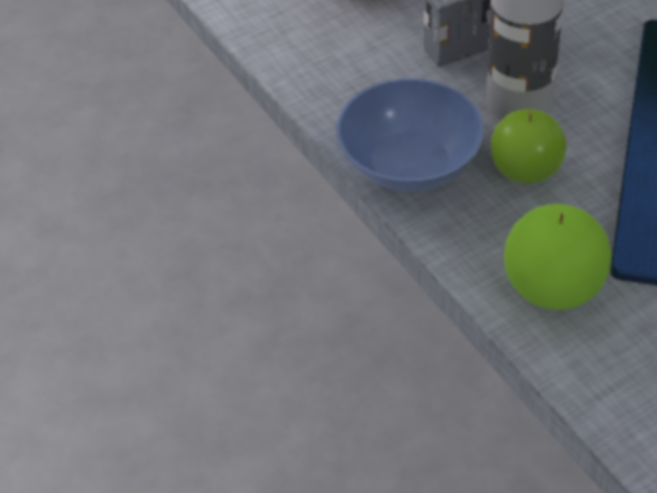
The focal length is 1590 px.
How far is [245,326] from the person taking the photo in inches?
85.11

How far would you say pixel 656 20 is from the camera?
144.2cm

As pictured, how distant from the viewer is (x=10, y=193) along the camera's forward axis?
234.5 cm

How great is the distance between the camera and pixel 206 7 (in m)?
1.495

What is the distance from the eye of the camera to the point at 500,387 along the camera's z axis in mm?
2077
